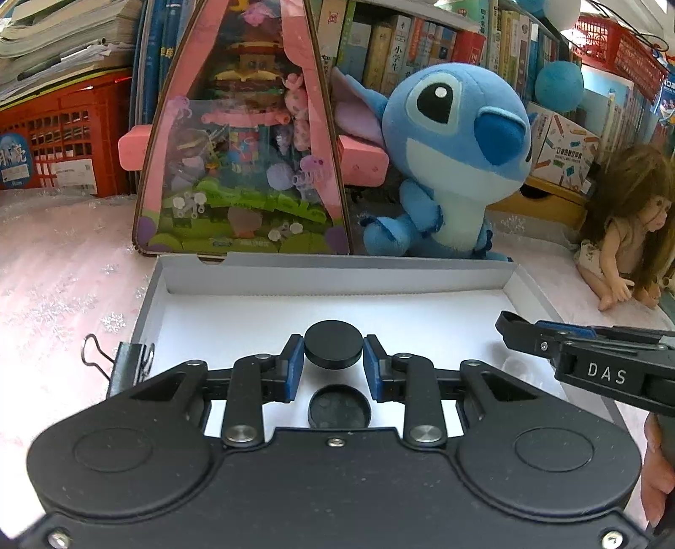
In three-dimensional space, how far apart are the point at (458, 43) and the point at (252, 178)? Give it in centimetres.
approximately 27 cm
Need depth of the point at (362, 178) from the camera. Give it in centimetres.
approximately 25 cm
Say the depth of the point at (303, 398). Give it in centimetres.
approximately 16 cm
what depth is the point at (303, 61) at
Give it in centimetres.
approximately 16 cm
Is it the point at (241, 7) or the point at (439, 123) that's closer to the camera?
the point at (241, 7)
